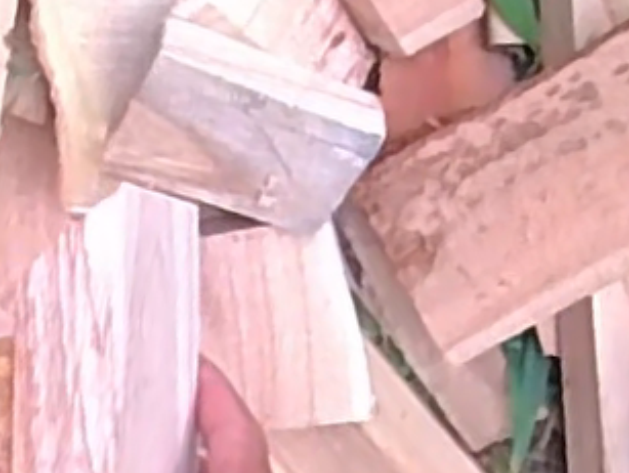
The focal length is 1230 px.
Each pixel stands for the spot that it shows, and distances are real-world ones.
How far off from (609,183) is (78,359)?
32.7 cm

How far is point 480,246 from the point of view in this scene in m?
0.628

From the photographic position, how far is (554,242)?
60.6 centimetres

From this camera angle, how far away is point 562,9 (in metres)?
0.596

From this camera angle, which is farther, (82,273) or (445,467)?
(445,467)

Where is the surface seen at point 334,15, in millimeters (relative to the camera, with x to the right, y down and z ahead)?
(11, -117, 646)

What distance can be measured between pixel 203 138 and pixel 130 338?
0.306 m

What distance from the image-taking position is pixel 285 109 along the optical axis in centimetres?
61.5

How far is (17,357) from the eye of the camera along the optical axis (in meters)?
0.326

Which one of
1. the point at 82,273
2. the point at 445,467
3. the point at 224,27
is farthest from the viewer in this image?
the point at 445,467

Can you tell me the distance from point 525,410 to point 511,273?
0.395 feet

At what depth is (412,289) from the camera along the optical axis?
661mm

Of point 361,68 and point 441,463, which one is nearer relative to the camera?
point 361,68

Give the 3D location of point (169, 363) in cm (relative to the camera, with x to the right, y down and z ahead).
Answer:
(-4.4, 3.9, 38.0)

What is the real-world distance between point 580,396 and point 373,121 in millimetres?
194

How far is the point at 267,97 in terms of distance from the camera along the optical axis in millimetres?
611

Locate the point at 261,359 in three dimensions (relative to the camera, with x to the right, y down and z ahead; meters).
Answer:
(-0.031, 0.073, 0.736)

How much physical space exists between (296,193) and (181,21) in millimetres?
112

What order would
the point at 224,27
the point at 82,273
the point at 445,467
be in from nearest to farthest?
the point at 82,273, the point at 224,27, the point at 445,467

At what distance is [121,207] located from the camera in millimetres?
336

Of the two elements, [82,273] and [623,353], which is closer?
[82,273]

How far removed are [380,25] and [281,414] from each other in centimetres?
25.2

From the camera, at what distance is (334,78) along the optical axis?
0.652m
